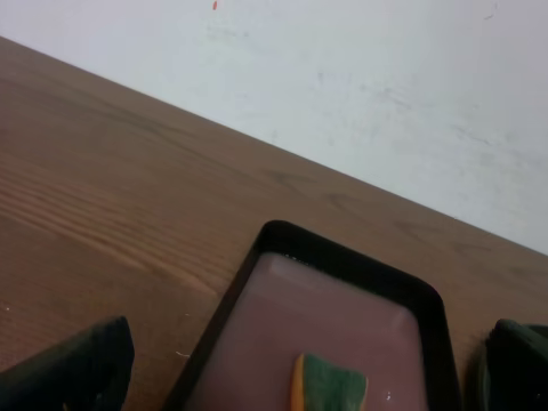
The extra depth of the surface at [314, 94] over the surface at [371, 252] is 118 millimetres.
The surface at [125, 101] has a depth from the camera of 567 millimetres.
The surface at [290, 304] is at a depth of 328 millimetres.
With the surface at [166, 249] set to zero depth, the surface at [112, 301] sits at -61 millimetres.
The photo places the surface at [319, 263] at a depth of 368 millimetres.
